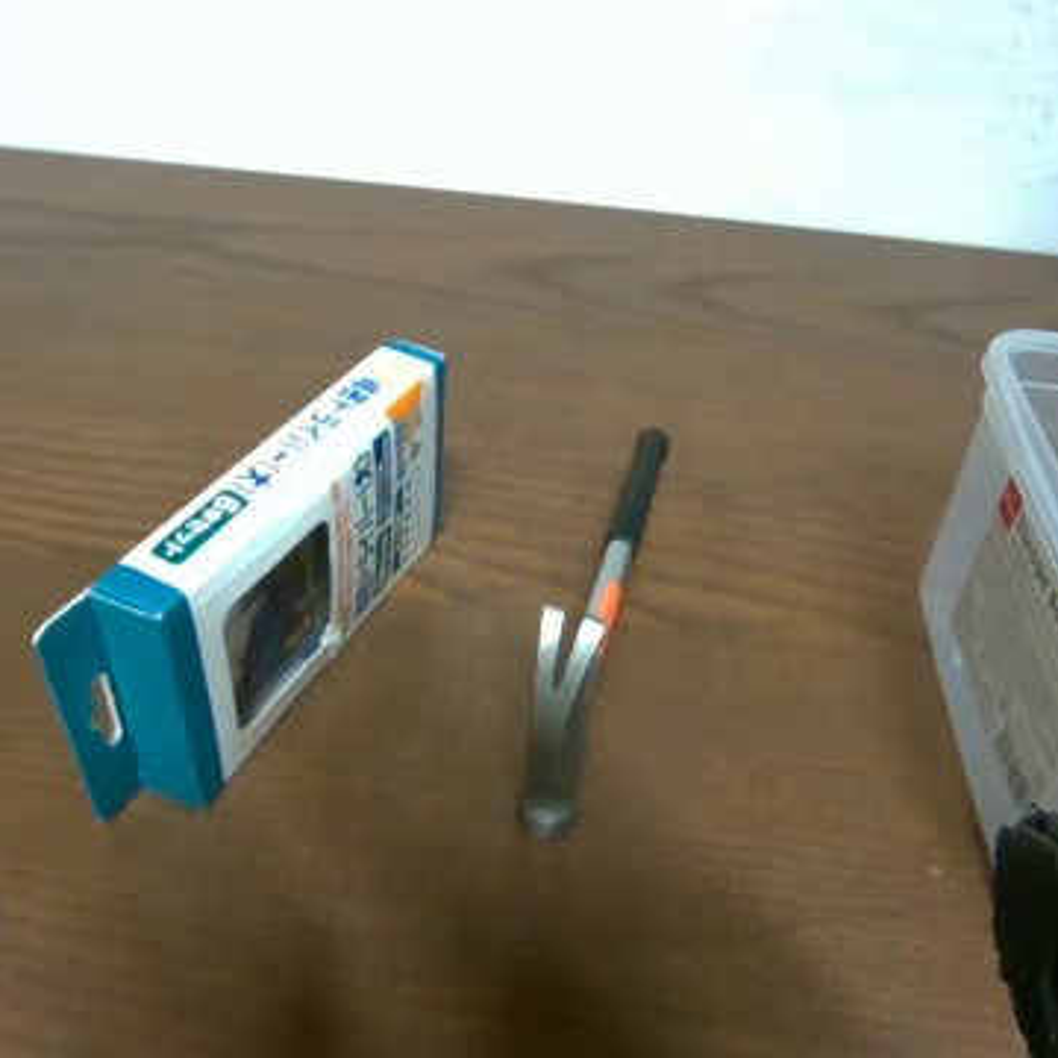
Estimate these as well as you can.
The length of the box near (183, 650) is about 14.5 cm.
